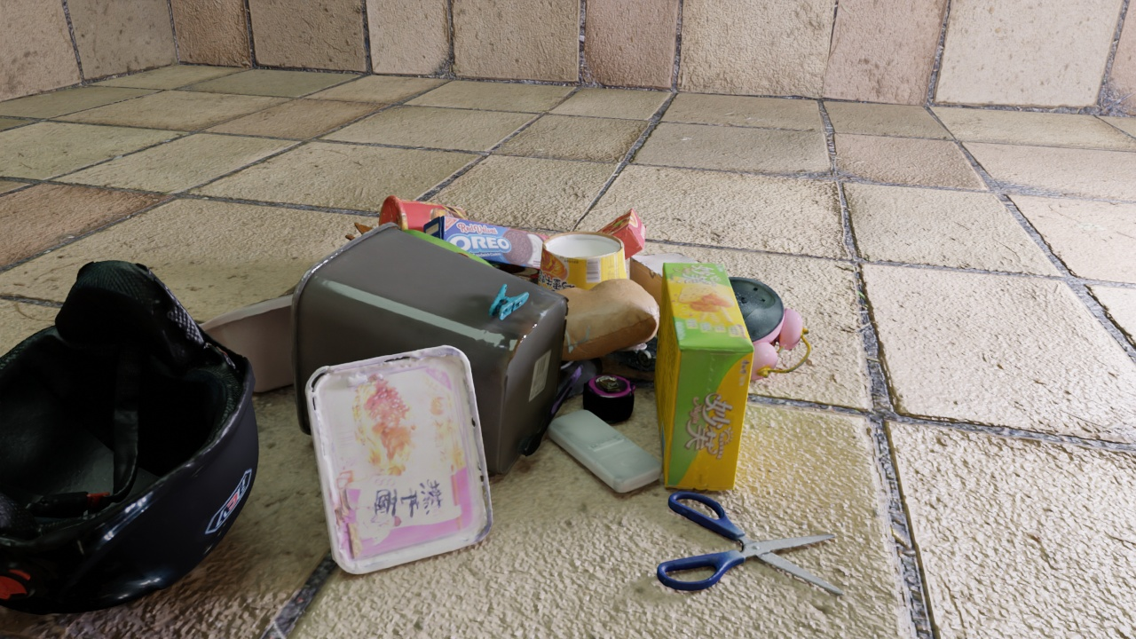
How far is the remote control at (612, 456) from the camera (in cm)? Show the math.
Edges: (558, 417), (650, 483)
Physical size parallel to the image plane ≈ 11.4 cm
Apparent size = √((650 - 558)² + (483 - 417)²) = 113 px
Focal length ≈ 810 px
Distance = focal length × physical size / apparent size = 810 × 11.4 / 113 = 81.7 cm
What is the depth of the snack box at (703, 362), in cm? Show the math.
Edges: (712, 262), (697, 490)
Physical size parallel to the image plane ≈ 23.2 cm
Apparent size = √((712 - 697)² + (490 - 262)²) = 228 px
Distance = focal length × physical size / apparent size = 810 × 23.2 / 228 = 82.4 cm
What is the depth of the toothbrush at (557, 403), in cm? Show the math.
Edges: (577, 362), (522, 454)
Physical size parallel to the image plane ≈ 11.3 cm
Apparent size = √((577 - 522)² + (454 - 362)²) = 107 px
Distance = focal length × physical size / apparent size = 810 × 11.3 / 107 = 85.5 cm
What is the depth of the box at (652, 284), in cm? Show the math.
Edges: (696, 260), (658, 308)
Physical size parallel to the image plane ≈ 8.5 cm
Apparent size = √((696 - 658)² + (308 - 260)²) = 61 px
Distance = focal length × physical size / apparent size = 810 × 8.5 / 61 = 112.9 cm
